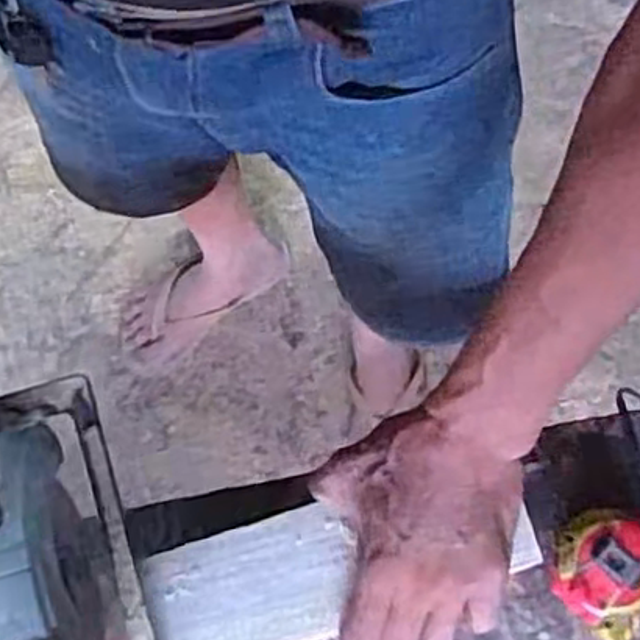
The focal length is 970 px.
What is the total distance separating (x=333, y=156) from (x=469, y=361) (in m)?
0.15

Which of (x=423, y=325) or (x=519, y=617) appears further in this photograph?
(x=423, y=325)

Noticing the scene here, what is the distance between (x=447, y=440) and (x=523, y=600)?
0.17 m

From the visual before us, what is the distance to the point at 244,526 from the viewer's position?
0.59 m

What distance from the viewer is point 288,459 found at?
136.0 centimetres

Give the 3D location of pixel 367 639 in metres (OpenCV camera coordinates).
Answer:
(0.028, 0.181, 0.551)

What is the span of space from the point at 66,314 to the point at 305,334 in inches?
13.86

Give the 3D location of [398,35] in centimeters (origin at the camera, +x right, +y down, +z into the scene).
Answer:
(3.9, -14.0, 47.1)

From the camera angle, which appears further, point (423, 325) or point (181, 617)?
point (423, 325)

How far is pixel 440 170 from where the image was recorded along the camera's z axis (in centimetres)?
59.1

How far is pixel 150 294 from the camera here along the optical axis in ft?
4.58

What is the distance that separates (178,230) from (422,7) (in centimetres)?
102.1

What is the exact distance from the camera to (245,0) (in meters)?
0.43

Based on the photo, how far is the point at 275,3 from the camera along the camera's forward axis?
0.43 m

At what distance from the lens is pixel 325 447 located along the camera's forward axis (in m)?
1.36

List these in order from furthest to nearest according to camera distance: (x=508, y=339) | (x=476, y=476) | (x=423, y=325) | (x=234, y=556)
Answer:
(x=423, y=325)
(x=234, y=556)
(x=476, y=476)
(x=508, y=339)

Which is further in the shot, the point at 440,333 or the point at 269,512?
the point at 440,333

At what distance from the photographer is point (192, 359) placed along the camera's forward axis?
141.3cm

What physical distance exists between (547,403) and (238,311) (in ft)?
3.10

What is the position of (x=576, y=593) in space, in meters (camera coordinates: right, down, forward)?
(0.162, 0.172, 0.599)

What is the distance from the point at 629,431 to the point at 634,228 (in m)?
0.30

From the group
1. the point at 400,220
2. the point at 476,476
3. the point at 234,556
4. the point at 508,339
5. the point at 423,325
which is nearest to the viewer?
the point at 508,339

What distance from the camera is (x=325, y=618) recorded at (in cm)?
57.4
